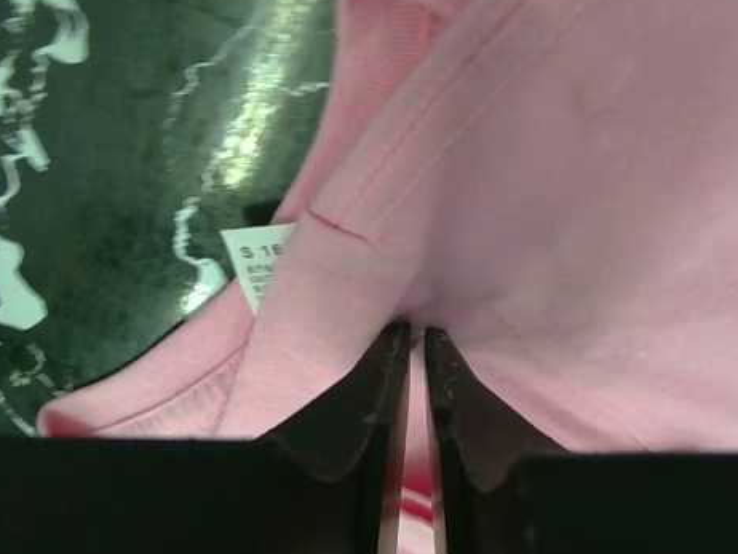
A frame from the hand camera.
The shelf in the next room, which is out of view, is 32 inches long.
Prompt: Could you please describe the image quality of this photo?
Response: The image is somewhat soft and blurry, with bright glare reflecting off the dark surface.

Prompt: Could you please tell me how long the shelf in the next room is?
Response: The shelf in the next room is 32 inches long.

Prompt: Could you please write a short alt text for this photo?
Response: A robot gripper reaches toward a pink garment lying on a dark green, marble-patterned surface.

Prompt: Please report how much more distance separates the camera from the point at (456, 326) than from the point at (291, 53). No need to be exact. Write numbers in words.
Response: three centimetres

Prompt: Which is closer to where the photo was taken from, the point at (213, 11) or the white label at (262, 264)?
Response: the point at (213, 11)

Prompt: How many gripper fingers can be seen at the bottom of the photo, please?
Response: Two fingers

